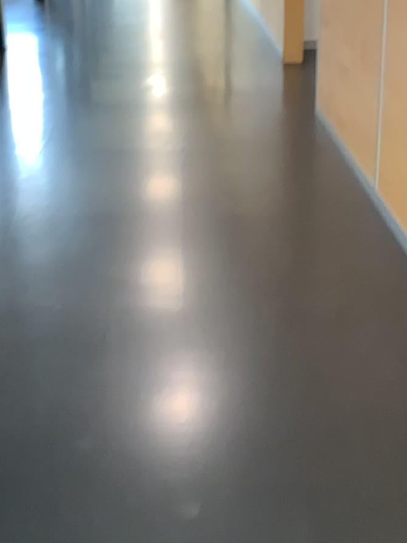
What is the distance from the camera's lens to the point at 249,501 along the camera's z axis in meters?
2.51

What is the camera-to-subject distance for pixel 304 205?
4.52 meters

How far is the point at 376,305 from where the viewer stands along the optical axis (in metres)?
3.54

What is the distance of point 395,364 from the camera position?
10.3 feet

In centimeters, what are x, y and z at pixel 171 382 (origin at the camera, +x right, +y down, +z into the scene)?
(-10, 34, 304)

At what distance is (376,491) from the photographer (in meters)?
2.54

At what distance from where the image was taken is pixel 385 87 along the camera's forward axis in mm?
4052

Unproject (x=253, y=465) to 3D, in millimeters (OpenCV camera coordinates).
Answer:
(134, 513, 2646)

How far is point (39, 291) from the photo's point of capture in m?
3.67

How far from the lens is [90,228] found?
13.9ft

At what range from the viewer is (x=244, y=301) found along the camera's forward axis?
11.8 ft

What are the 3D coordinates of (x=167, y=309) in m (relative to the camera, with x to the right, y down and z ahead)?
(-0.13, 0.14, 3.51)
